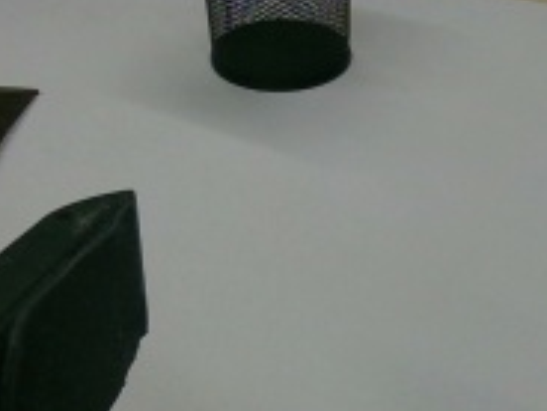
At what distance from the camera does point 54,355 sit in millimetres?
73

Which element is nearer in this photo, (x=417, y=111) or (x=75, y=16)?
(x=417, y=111)

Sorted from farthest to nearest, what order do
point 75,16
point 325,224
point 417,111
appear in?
point 75,16, point 417,111, point 325,224

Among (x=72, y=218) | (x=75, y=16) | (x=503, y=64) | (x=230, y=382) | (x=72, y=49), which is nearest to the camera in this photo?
(x=72, y=218)

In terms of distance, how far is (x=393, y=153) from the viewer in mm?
308

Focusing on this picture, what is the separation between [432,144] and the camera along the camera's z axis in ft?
1.023

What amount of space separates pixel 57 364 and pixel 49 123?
290 millimetres

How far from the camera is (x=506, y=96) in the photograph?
1.124 feet

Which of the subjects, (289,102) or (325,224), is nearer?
(325,224)

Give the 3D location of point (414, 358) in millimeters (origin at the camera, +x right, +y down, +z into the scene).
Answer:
(49, 52, 218)

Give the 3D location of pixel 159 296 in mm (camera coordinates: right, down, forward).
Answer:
(-41, 33, 248)

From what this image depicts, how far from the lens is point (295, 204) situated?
0.284m

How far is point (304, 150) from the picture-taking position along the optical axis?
0.315 m

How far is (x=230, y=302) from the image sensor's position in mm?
244

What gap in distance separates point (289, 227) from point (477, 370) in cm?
9.8

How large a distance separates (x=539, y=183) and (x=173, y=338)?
0.569 ft

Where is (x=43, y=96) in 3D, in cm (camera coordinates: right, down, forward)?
(-12.2, -5.9, 36.5)

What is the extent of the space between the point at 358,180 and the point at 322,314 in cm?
8.0

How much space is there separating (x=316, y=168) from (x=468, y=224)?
7.6cm

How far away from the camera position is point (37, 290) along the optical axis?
0.233 ft

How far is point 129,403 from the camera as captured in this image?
21.4 centimetres

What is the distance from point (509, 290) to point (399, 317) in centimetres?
4.5

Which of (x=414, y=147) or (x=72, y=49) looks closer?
(x=414, y=147)
